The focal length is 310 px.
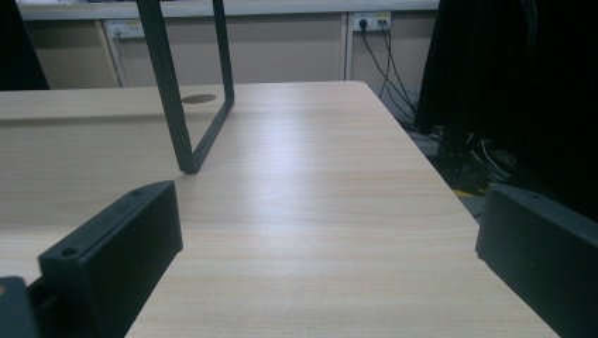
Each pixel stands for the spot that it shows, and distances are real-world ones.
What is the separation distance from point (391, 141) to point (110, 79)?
5.488ft

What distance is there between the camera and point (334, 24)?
138.8cm

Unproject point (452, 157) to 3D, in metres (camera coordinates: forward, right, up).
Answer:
(1.293, 0.648, 0.051)

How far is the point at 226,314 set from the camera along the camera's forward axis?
0.139 m

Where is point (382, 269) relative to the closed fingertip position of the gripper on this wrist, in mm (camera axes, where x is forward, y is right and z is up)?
(45, 35, -45)

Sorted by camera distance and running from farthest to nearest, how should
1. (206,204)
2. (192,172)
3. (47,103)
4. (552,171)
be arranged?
(552,171) → (47,103) → (192,172) → (206,204)

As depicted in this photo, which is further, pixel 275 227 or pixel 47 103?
pixel 47 103

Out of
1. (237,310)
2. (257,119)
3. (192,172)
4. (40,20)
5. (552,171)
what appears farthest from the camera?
(40,20)

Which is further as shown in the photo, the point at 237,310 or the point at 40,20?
the point at 40,20

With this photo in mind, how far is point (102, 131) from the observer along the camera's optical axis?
347 millimetres

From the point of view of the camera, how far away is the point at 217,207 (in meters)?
0.211

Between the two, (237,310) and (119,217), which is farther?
(237,310)

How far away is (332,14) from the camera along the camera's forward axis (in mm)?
1367

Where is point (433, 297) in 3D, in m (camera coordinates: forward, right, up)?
(0.142, 0.063, -0.060)

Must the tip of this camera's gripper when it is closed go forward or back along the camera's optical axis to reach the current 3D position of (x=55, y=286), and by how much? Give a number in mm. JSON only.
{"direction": "back", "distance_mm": 57}

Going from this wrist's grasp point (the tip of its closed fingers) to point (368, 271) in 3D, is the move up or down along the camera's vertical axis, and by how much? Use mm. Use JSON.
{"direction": "down", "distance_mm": 46}

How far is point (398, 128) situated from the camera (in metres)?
0.318

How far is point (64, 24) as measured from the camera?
140.5 centimetres

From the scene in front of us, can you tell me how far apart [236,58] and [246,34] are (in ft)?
0.397

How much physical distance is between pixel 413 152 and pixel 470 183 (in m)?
1.245

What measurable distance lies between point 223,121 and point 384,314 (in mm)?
285

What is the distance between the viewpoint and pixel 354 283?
5.95 inches

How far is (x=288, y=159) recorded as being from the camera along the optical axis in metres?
0.270

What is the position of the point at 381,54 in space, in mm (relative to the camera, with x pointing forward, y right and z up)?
(1453, 393, 546)

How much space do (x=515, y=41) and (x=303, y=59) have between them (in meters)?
0.843

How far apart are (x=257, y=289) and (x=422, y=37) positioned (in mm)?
1543

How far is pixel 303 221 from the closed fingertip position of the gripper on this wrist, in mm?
87
